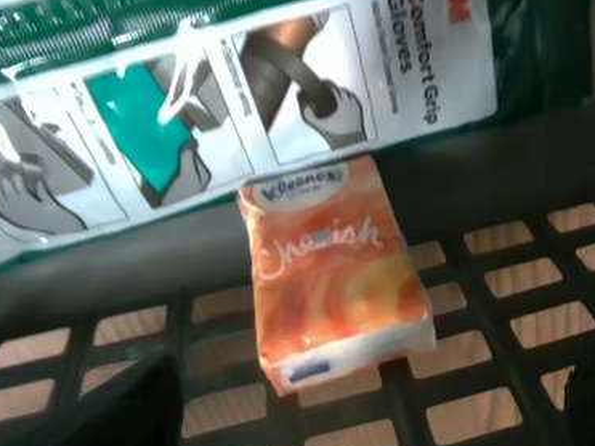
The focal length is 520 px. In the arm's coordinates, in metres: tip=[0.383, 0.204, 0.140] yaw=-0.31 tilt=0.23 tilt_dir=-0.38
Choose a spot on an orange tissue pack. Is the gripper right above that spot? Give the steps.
Orange tissue pack: at (334, 275)
Going straight down, the gripper lands at: (301, 154)
Gap right in the image ≈ 0.003 m
Gap up in the image ≈ -0.019 m
Image right, in the arm's axes = (cos(yaw), sin(yaw)) = (cos(-0.31), sin(-0.31)) = (0.952, -0.305)
Image up, in the arm's axes = (-sin(yaw), cos(yaw)) = (0.305, 0.952)
Move = gap right * image right + gap up * image up = 0.003 * (0.952, -0.305) + (-0.019) * (0.305, 0.952) = (-0.003, -0.019) m
New position = tip + move = (0.383, 0.204) + (-0.003, -0.019) = (0.380, 0.185) m
Length of the move = sqrt((-0.003)^2 + (-0.019)^2) = 0.019 m
Lined up (within 0.02 m)? 0.019 < 0.02, so yes
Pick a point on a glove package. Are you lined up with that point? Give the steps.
Glove package: at (177, 66)
Going straight down, the gripper lands at: (301, 154)
Gap right in the image ≈ -0.038 m
Gap up in the image ≈ 0.035 m
Image right, in the arm's axes = (cos(yaw), sin(yaw)) = (cos(-0.31), sin(-0.31)) = (0.952, -0.305)
Image up, in the arm's axes = (-sin(yaw), cos(yaw)) = (0.305, 0.952)
Move = gap right * image right + gap up * image up = -0.038 * (0.952, -0.305) + 0.035 * (0.305, 0.952) = (-0.026, 0.045) m
New position = tip + move = (0.383, 0.204) + (-0.026, 0.045) = (0.357, 0.249) m
Length of the move = sqrt((-0.026)^2 + 0.045^2) = 0.052 m
Lined up (within 0.02 m)? 0.052 >= 0.02, so no
